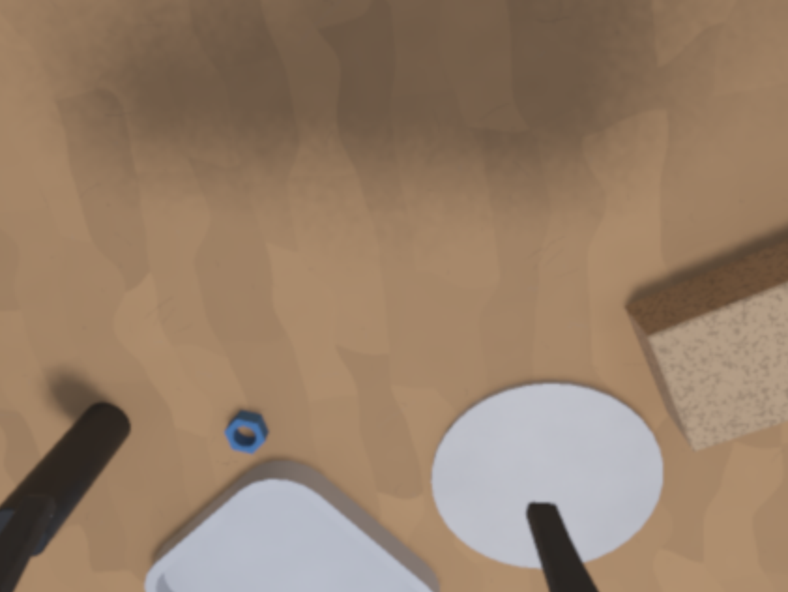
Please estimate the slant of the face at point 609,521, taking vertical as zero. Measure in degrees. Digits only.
90
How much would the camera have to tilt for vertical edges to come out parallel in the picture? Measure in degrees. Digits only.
69
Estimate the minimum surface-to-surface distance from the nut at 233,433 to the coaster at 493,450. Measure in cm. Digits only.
7
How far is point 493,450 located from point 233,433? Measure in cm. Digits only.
11
